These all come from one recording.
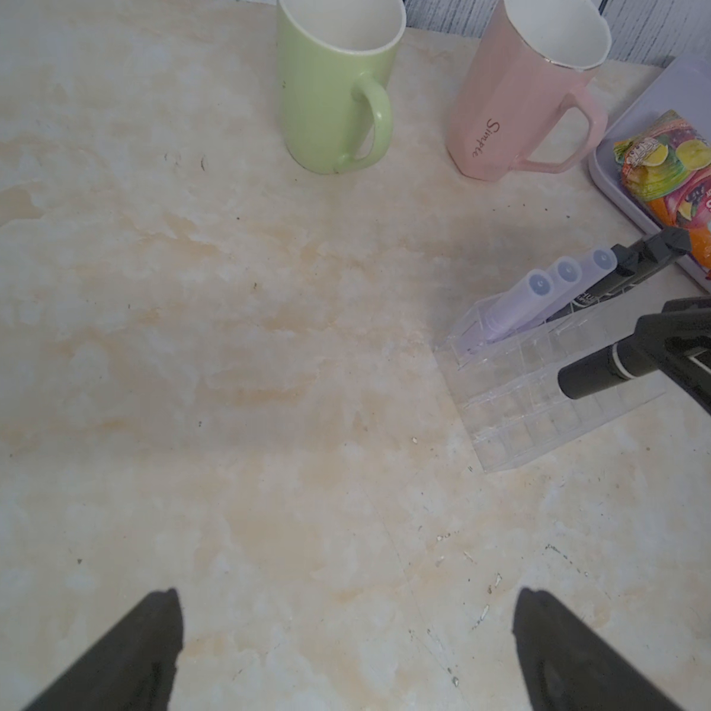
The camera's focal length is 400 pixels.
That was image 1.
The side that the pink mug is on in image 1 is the right.
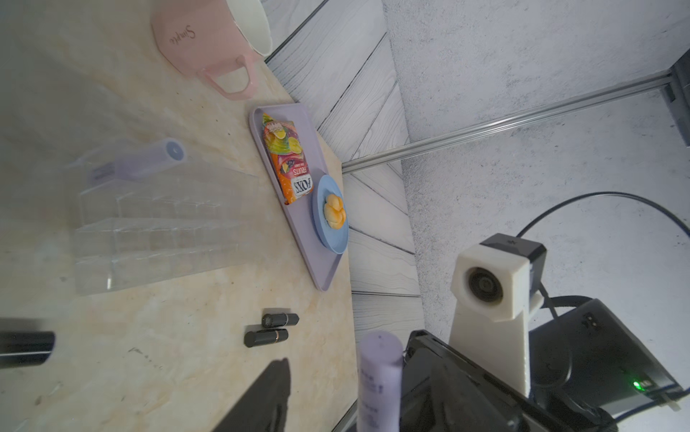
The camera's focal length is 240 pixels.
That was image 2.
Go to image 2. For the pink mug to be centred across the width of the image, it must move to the right.
